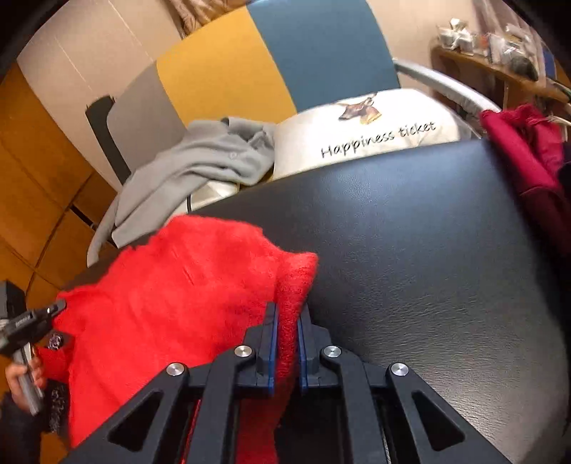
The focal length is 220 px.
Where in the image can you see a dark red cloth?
(518,143)

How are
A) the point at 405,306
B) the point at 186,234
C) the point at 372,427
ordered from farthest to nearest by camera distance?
the point at 186,234
the point at 405,306
the point at 372,427

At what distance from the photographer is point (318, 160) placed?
1.368ft

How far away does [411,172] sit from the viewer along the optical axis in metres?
0.19

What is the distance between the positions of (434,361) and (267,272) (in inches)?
5.27

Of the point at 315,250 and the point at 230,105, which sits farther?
the point at 230,105

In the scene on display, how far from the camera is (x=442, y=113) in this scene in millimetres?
320

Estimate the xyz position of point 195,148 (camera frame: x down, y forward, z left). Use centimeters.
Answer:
(-28.9, 54.8, 25.9)

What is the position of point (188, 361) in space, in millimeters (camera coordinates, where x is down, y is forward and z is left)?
(85, 138, 72)

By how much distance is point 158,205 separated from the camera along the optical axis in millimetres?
533

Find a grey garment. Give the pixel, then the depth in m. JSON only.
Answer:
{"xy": [200, 161], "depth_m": 0.520}

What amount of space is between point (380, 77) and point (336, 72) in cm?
14.2

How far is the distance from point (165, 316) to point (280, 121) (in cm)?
65.5

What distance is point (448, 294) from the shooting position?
0.387 ft

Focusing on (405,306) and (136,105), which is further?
(136,105)

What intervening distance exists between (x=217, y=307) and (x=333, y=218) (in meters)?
0.12

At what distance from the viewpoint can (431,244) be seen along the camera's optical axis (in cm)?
14.1

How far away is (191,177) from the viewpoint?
52.5cm

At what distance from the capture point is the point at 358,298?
0.15 metres

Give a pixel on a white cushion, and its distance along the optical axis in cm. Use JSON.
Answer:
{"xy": [364, 132], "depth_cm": 38.1}
